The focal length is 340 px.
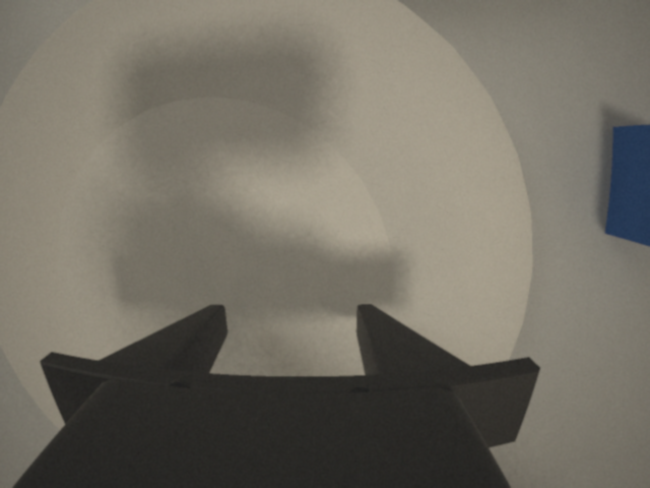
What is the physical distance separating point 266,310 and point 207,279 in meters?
0.025

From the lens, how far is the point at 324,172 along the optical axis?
0.374 ft

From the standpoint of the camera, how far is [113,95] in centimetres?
10.1

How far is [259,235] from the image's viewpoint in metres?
0.118

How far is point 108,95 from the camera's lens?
0.328 feet

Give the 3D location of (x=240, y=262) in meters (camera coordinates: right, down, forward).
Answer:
(-0.031, 0.007, 0.119)

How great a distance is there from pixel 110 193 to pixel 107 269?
3.1 centimetres

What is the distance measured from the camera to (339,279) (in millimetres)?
122

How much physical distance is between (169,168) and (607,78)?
0.666 feet

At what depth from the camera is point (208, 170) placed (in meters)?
0.112

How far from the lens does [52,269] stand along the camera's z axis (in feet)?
0.381

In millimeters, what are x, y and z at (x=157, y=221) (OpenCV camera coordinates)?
(-62, -8, 115)

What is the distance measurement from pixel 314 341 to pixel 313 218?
0.156 ft

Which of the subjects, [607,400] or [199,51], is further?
[607,400]

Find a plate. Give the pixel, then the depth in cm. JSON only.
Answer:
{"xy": [255, 187], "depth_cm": 11.4}

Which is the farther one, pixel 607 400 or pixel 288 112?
pixel 607 400

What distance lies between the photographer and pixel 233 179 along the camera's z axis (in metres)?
0.113

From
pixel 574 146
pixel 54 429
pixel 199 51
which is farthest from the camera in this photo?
pixel 54 429
